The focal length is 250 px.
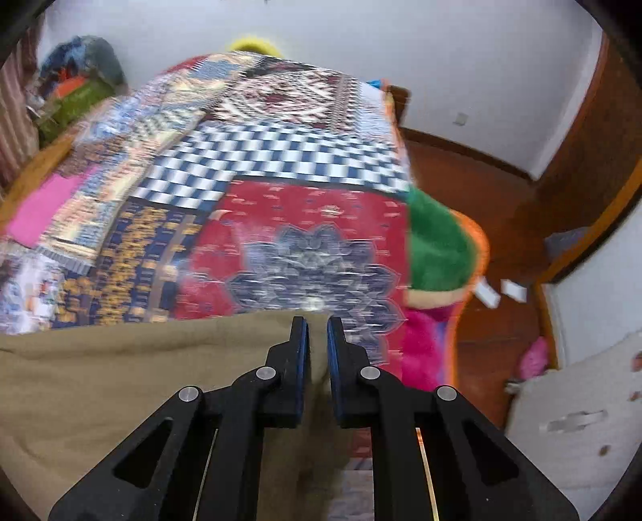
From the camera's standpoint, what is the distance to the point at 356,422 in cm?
6.4

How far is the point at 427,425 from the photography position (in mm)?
62

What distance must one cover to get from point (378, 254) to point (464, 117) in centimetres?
161.5

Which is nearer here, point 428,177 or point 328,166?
point 328,166

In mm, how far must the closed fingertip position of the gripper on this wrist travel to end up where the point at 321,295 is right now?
52

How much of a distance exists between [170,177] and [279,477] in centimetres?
26.7

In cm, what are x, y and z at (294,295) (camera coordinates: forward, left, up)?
(17.7, 1.4, -2.2)

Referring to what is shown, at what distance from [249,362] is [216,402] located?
0.07 meters

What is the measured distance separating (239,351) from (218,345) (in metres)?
0.01

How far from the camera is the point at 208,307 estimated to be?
16.4 cm

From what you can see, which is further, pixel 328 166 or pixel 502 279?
pixel 502 279

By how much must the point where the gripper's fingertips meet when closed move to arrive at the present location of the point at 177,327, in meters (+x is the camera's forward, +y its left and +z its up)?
(0.002, 0.084, -0.001)

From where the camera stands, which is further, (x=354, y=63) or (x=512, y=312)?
(x=354, y=63)

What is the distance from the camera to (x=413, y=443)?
0.151ft

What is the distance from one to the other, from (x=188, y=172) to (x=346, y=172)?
16.3cm

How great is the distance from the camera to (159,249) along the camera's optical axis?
6.78 inches

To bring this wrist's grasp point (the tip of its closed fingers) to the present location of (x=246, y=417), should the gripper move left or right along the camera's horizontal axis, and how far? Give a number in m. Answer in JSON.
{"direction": "left", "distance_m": 0.019}

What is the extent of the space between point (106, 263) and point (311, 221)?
0.620 feet

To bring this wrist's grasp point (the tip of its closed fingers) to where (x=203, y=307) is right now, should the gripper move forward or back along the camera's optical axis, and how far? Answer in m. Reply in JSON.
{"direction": "forward", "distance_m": 0.034}

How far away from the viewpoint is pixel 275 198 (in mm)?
214

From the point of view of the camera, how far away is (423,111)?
1.19 meters

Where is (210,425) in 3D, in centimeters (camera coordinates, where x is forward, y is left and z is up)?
(6.1, 3.3, -5.0)

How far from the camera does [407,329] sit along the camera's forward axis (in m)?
0.20

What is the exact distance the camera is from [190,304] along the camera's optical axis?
6.41 inches

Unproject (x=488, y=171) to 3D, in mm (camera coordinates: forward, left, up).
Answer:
(1312, -1204, 651)

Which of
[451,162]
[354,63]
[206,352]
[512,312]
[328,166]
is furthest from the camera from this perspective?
[451,162]

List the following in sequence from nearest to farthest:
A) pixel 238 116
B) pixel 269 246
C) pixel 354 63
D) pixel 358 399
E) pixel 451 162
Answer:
pixel 358 399, pixel 269 246, pixel 238 116, pixel 354 63, pixel 451 162
